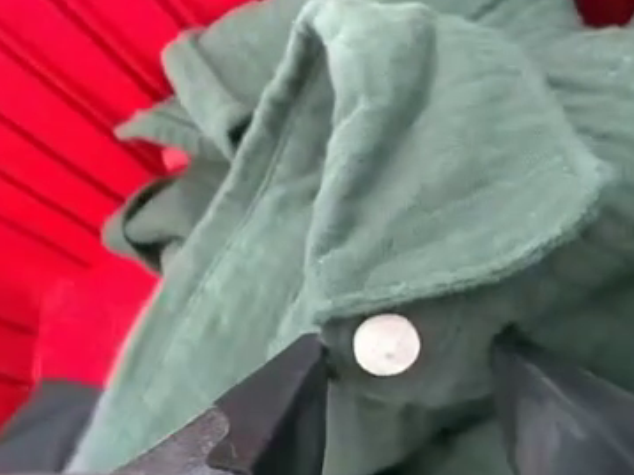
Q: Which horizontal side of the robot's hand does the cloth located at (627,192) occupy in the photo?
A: right
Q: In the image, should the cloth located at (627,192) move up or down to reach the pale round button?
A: down
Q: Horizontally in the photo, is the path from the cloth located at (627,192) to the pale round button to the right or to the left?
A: left
